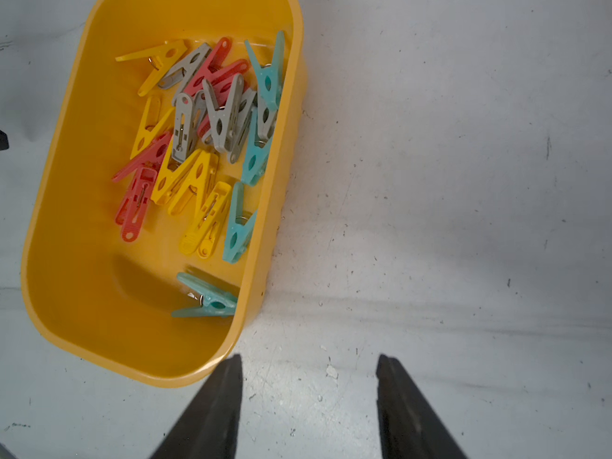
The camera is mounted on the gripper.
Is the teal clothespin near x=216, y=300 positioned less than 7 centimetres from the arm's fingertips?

Nope.

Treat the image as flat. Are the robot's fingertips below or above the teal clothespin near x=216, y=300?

Below.

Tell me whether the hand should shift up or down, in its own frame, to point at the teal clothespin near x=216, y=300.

Down.

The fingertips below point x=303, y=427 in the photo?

Nope.

